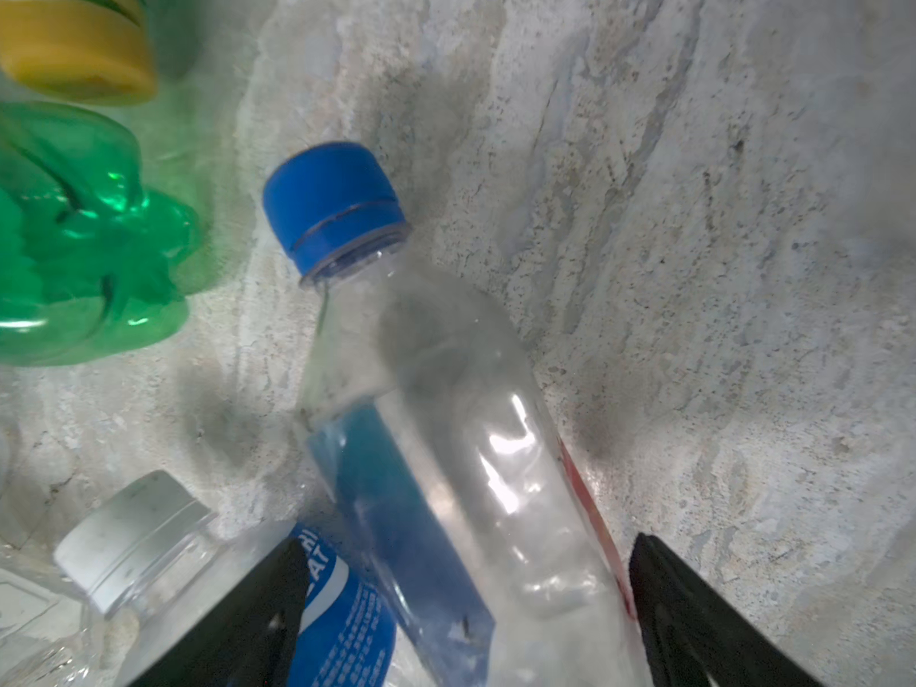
1. Could you tell me the side and height adjustment to line the gripper up with the yellow cap located at x=71, y=48?
1: 0.09 meters left / 0.10 meters down
2: 0.09 meters right / 0.10 meters up
3: 0.09 meters right / 0.10 meters down
4: 0.09 meters left / 0.10 meters up
4
2. Which way and how far, horizontally and vertically, to line the fingers up with the green bottle?
1: 0.09 meters left / 0.07 meters down
2: 0.09 meters right / 0.07 meters up
3: 0.09 meters right / 0.07 meters down
4: 0.09 meters left / 0.07 meters up
4
3. If you want to line up with the white cap located at x=129, y=535, is it a left or a right move?
1: right
2: left
2
4. Advance the TCP 0.06 meters along its approach direction: would it remain short of the yellow cap located at x=71, y=48?
1: No
2: Yes
1
5. if the hand moves 0.01 meters straight ahead, does it still fall short of the green bottle
1: No
2: Yes
2
6. How far should I advance the hand so its fingertips are level with the white cap located at x=129, y=535? Round it.
0.01 meters
